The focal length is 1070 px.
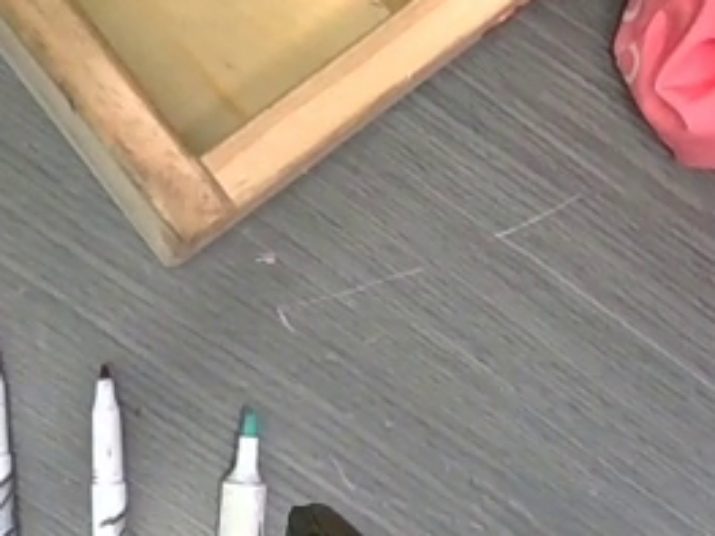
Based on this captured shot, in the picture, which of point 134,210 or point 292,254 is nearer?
point 134,210

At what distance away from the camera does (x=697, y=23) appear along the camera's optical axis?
0.305 meters

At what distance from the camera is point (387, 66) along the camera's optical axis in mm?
271

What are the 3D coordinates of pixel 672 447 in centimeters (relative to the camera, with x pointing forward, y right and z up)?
(33.8, 9.3, -5.5)

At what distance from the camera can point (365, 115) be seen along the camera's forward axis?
278 mm

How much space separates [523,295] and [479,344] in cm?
2.0

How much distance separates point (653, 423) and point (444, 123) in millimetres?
109

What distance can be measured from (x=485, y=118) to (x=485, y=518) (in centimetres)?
11.8

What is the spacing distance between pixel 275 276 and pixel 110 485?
77 mm

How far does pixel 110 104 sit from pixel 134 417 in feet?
0.307

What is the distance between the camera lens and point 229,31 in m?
0.313

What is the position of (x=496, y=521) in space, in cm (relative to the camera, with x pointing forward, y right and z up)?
(32.3, 4.1, -7.5)

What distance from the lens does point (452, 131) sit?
1.089 feet

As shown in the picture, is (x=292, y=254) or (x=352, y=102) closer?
(x=352, y=102)

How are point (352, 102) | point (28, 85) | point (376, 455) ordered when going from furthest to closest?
1. point (376, 455)
2. point (28, 85)
3. point (352, 102)

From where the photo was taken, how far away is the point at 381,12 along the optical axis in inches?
12.74

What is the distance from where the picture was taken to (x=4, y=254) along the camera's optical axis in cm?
29.6

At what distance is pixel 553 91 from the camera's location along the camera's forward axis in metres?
0.341

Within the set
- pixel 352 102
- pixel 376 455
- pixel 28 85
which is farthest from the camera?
pixel 376 455

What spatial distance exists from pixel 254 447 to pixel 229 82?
0.104m

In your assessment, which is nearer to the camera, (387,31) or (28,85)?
(387,31)

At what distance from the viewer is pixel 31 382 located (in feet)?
0.963

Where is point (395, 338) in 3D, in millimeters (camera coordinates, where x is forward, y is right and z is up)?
(321, 10, -21)
